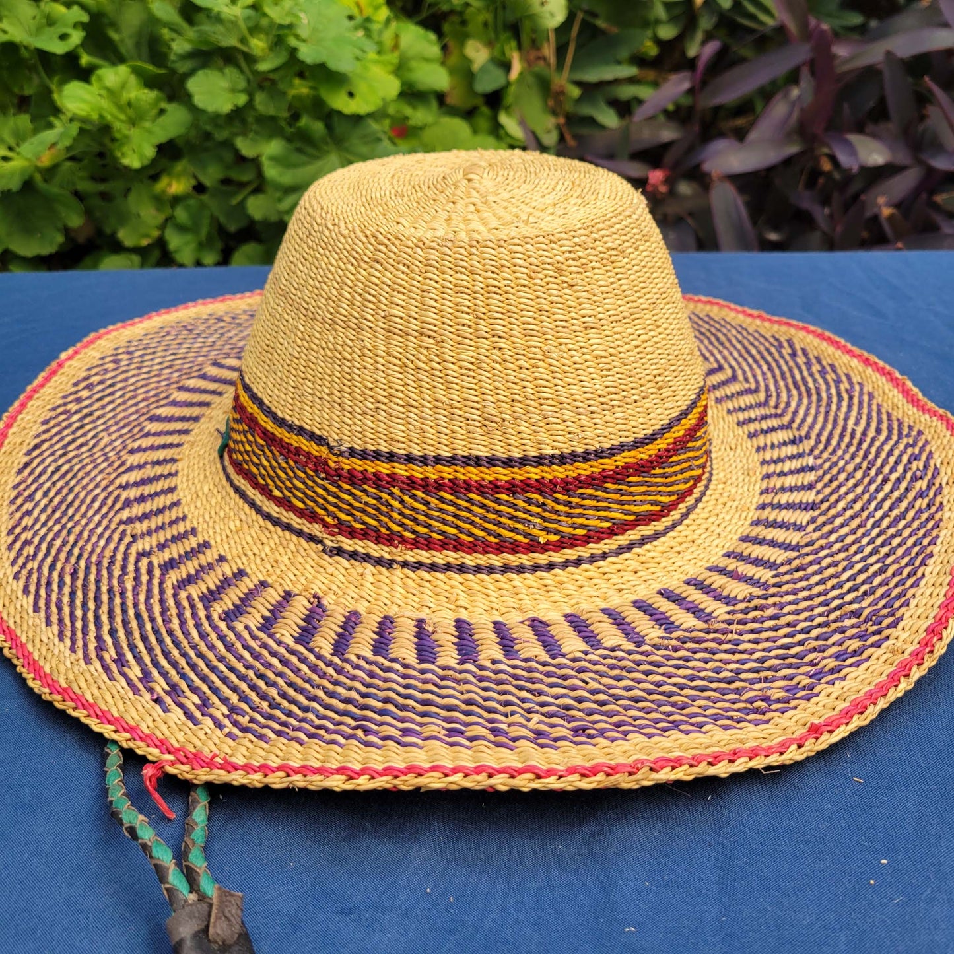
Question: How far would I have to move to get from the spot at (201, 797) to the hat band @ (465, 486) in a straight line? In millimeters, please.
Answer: ~152 mm

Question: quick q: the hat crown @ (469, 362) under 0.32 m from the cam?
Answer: Nope.

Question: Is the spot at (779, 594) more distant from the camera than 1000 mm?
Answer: Nope.

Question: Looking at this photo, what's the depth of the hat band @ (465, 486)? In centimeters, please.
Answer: It's about 57.9 cm away.

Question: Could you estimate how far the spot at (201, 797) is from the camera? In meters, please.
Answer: 0.537 m or so.

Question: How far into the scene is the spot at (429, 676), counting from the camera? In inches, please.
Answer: Looks like 21.6 in.

